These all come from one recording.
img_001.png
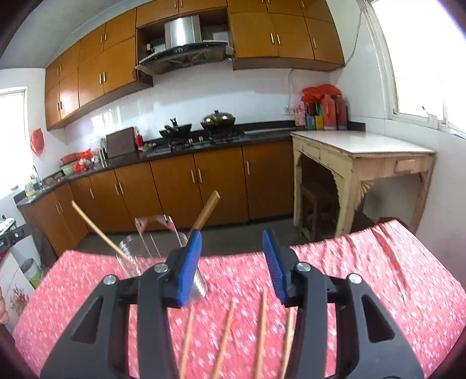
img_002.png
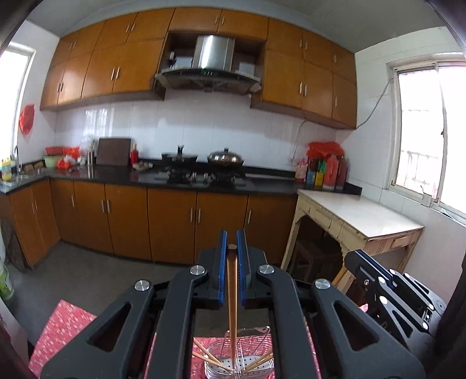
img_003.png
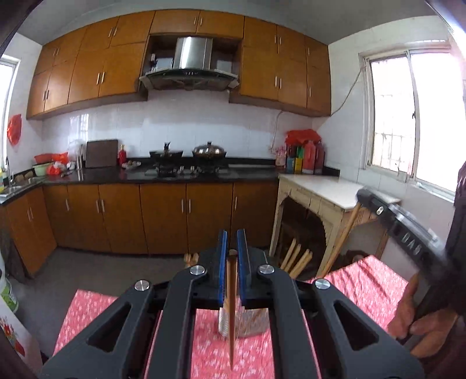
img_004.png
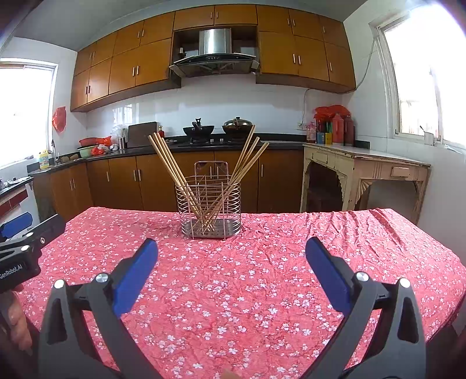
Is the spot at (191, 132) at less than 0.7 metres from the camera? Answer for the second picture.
nope
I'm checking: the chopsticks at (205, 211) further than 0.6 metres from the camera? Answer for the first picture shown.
nope
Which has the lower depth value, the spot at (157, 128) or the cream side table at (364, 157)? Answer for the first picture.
the cream side table at (364, 157)
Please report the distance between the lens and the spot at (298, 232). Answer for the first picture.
1.39 metres or so.
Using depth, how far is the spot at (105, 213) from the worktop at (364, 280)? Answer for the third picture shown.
Approximately 1.75 metres.
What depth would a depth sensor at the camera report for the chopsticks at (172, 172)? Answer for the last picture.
The camera is 0.39 metres from the chopsticks at (172, 172).
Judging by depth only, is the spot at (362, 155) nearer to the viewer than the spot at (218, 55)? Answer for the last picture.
yep
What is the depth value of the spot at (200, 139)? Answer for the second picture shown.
It's 1.71 metres away.
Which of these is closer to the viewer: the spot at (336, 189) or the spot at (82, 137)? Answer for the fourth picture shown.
That's the spot at (336, 189).
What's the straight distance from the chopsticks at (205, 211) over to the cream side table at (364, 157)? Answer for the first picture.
Straight line: 0.63 metres.
